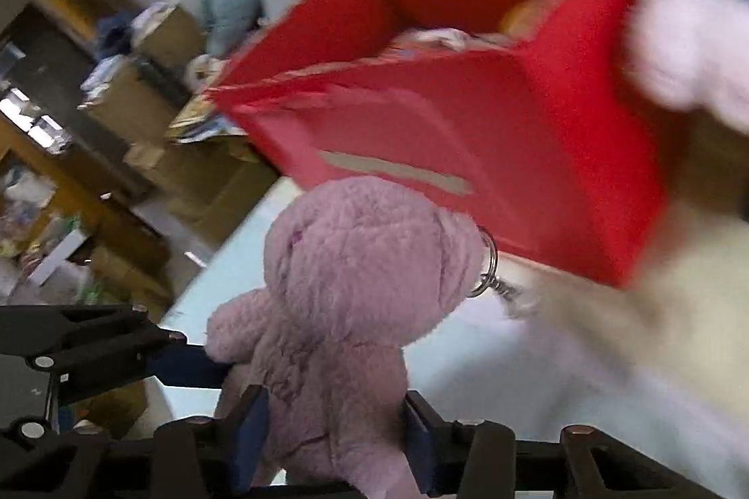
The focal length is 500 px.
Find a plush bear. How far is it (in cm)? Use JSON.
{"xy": [367, 266], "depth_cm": 12.0}
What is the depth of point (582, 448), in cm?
7.8
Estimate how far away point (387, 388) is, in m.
0.13
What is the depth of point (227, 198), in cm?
145.2
